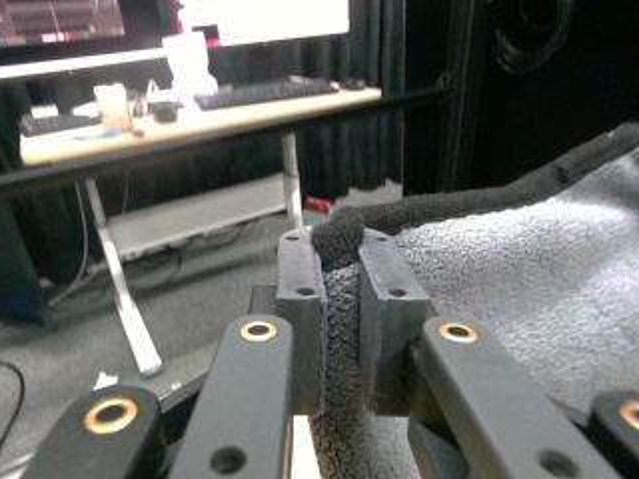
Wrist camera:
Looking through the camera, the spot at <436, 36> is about 1.30 m away.
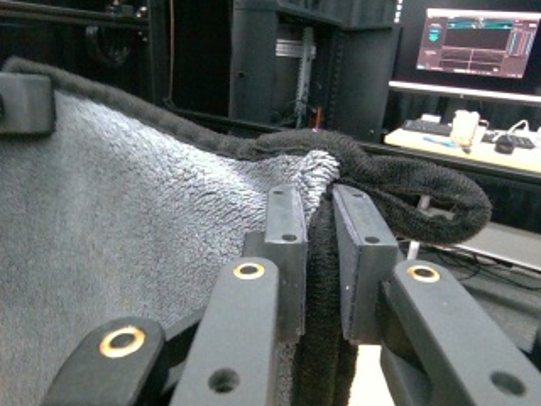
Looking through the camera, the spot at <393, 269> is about 0.07 m away.
